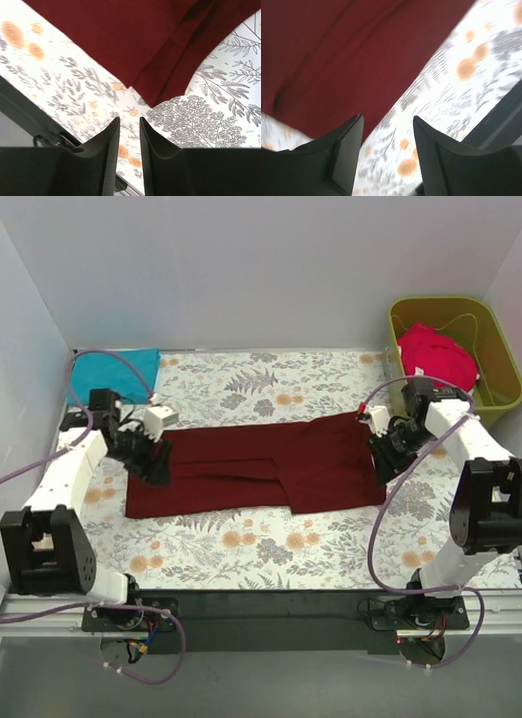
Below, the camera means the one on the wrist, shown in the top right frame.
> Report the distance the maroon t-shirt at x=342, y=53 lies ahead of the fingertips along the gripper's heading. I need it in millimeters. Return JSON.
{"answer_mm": 110}
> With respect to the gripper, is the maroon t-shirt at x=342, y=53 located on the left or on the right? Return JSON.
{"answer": "left"}
